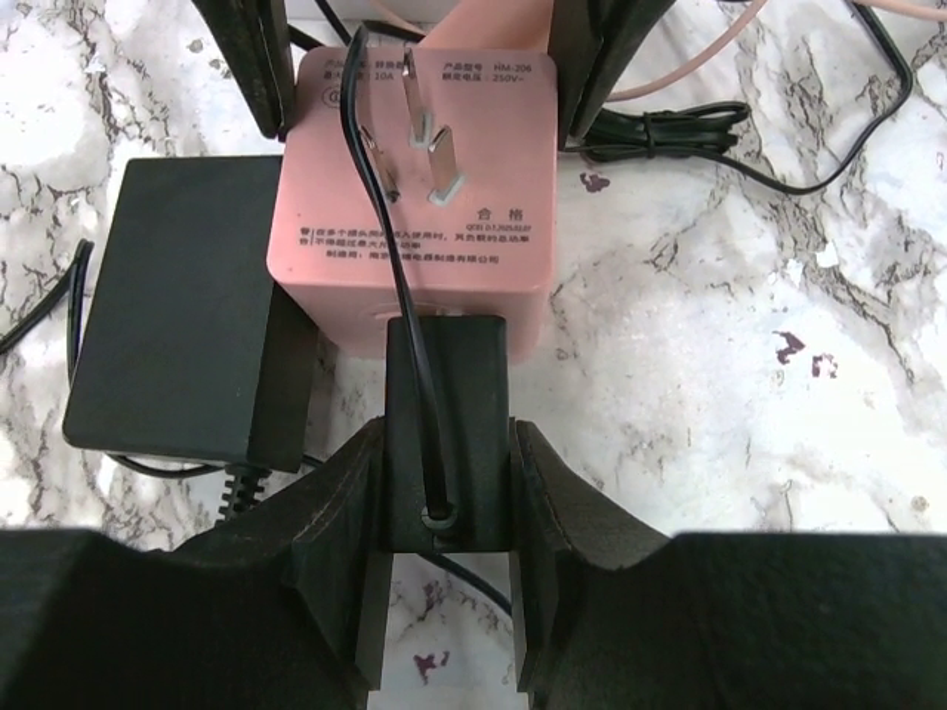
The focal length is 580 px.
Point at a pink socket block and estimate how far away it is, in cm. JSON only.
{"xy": [478, 250], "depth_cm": 11.8}
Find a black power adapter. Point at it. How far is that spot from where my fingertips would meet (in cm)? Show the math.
Where the fingertips would meet: at (452, 435), depth ≈ 14.9 cm
Black power adapter: at (196, 366), depth ≈ 12.5 cm
Ahead = object depth − fingertip depth = 12.5 − 14.9 = -2.4 cm
Right of the fingertips ≈ -5.4 cm
Down from the fingertips ≈ -1.8 cm
Total distance = √(ahead² + right² + down²) = √((-2.4)² + (-5.4)² + (-1.8)²) = 6.2 cm
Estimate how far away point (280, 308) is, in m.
0.132
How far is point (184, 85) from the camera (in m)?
0.208
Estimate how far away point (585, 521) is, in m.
0.080
